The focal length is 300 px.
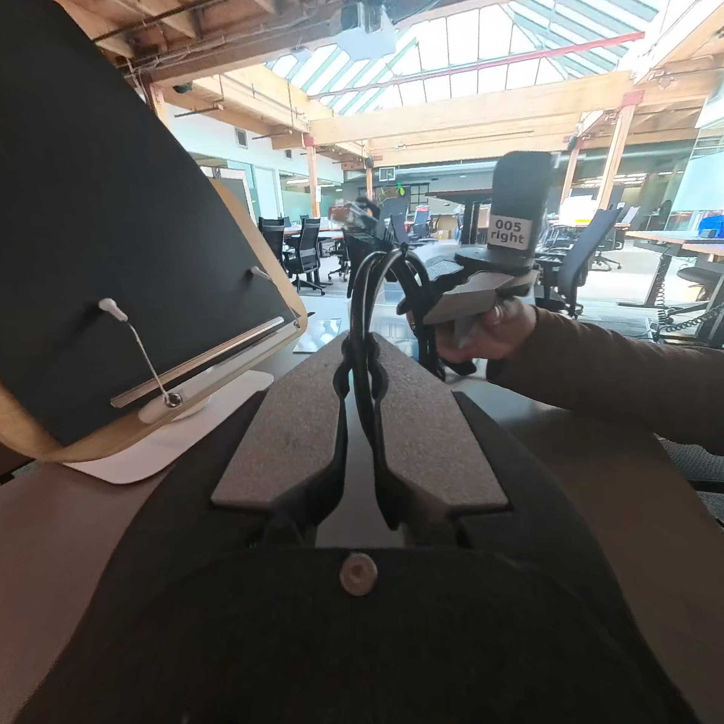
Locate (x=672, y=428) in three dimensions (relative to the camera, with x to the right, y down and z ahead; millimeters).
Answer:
(323, 69, 316)

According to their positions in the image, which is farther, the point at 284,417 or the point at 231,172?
the point at 231,172

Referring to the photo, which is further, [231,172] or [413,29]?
[413,29]

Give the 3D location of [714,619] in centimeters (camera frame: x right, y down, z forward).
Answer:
(20.3, 14.9, 17.5)

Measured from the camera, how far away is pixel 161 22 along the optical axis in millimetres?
3868

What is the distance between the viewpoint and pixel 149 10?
341.4cm

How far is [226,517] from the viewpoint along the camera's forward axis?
6.2 centimetres

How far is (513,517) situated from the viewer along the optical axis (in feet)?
0.203

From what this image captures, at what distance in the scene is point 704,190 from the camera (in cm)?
426.4

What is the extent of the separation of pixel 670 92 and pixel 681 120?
0.508 meters

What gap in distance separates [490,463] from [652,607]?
0.714ft

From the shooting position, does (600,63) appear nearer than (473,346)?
No

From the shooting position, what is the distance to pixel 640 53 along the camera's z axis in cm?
433.5

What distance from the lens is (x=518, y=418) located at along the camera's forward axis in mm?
355

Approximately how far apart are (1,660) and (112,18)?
6577mm

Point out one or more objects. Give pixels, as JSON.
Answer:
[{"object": "clear plug", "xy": [348, 213]}, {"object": "coiled black network cable", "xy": [362, 298]}]

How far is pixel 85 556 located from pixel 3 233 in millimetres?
230

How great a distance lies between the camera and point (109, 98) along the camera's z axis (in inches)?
13.03
